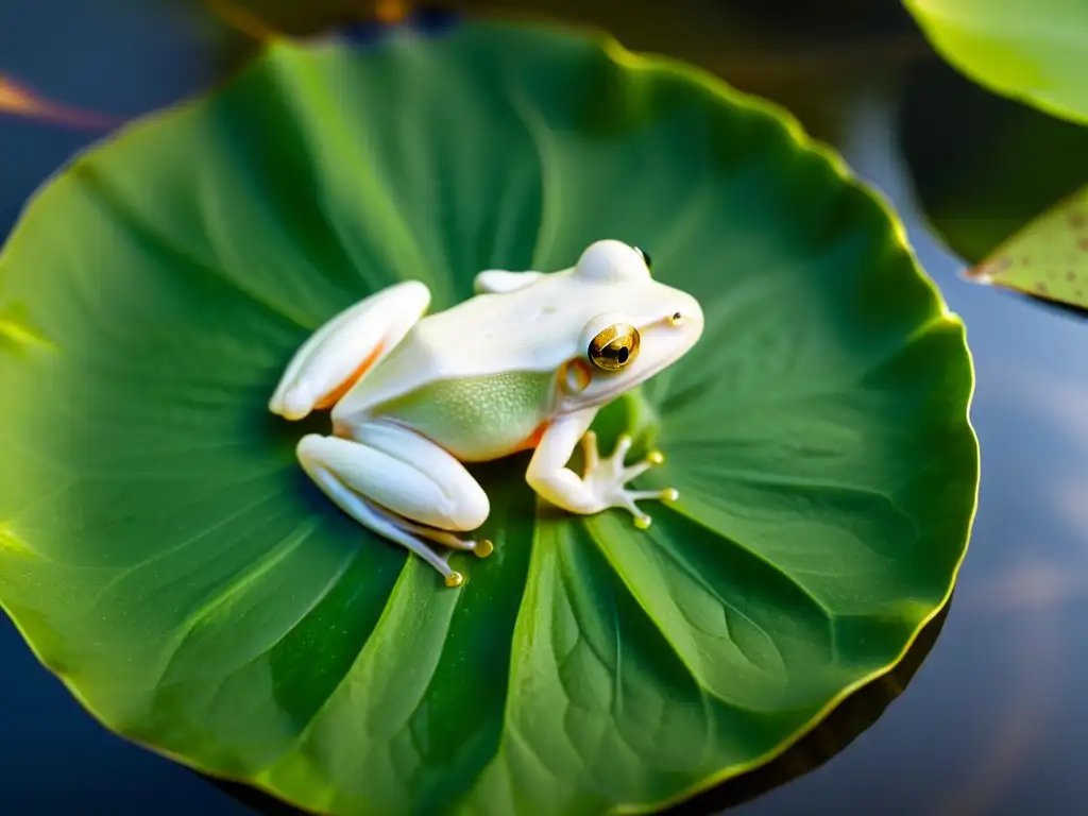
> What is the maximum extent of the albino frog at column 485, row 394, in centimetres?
4.1 cm, roughly.
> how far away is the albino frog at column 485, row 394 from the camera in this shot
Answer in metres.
Approximately 0.144 m.
